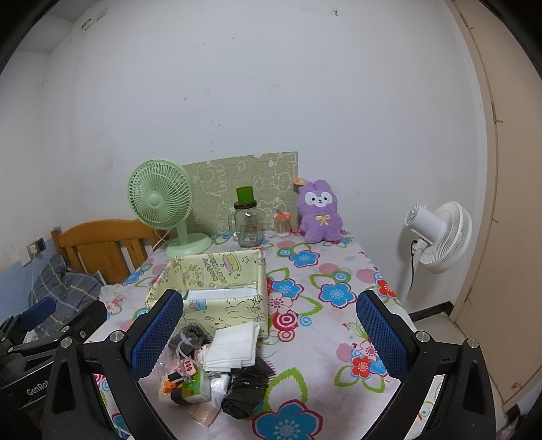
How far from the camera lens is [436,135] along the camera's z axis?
2.017 feet

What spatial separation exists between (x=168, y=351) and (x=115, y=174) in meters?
0.81

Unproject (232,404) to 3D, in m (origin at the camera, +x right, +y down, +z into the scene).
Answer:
(-0.043, 0.201, 0.179)

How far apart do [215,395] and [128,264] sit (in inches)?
35.51

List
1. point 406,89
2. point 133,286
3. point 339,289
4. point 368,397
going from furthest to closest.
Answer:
1. point 406,89
2. point 133,286
3. point 339,289
4. point 368,397

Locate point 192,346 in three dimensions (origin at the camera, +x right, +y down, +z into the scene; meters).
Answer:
(-0.116, 0.171, 0.263)

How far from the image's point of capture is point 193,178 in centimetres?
72.0

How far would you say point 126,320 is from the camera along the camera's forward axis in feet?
1.17

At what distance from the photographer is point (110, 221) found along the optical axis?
746 mm

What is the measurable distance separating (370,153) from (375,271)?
0.46 meters

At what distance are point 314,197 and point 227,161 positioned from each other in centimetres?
32.6

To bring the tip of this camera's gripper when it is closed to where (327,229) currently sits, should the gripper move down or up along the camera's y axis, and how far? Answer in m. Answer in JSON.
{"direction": "up", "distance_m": 0.044}

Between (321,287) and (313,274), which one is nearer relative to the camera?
(321,287)

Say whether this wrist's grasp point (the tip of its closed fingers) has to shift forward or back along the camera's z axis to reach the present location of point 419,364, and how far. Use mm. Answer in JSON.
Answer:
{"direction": "back", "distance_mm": 83}

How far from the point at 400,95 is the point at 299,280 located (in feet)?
2.60

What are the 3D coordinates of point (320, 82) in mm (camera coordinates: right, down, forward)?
(179, -523, 579)

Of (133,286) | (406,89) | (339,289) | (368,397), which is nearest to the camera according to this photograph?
(368,397)

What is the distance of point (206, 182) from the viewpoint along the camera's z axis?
0.73m

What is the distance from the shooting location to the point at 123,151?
2.185ft

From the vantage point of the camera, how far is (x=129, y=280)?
0.51 m

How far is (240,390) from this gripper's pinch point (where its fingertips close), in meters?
0.18

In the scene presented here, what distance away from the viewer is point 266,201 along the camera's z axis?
2.461 ft

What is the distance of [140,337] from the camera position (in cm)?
6.4

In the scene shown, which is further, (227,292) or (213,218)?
(213,218)

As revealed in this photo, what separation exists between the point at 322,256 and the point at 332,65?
0.67 m

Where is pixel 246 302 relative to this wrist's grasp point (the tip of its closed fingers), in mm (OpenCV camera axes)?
(-34, 62, 150)

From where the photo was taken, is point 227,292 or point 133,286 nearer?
point 227,292
